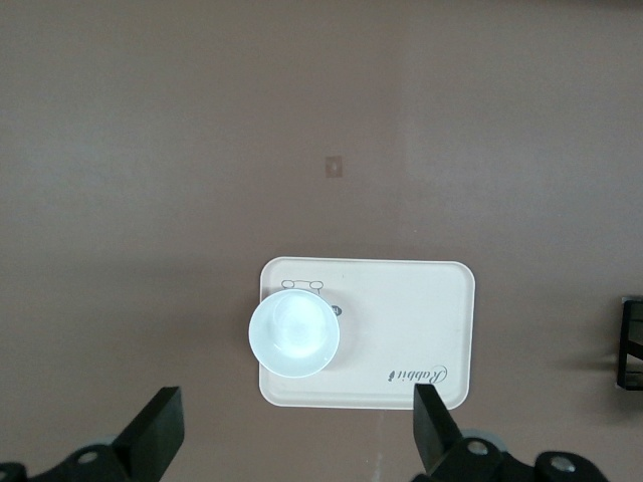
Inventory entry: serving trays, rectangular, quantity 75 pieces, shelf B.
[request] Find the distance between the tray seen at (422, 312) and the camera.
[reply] about 22.2 inches
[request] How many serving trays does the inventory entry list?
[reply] 75 pieces
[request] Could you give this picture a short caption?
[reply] White bowl on a tray
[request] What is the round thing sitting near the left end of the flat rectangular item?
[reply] It is a white bowl.
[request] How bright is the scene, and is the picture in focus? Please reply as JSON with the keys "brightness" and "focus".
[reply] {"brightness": "moderate, a little dim", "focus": "mostly sharp"}
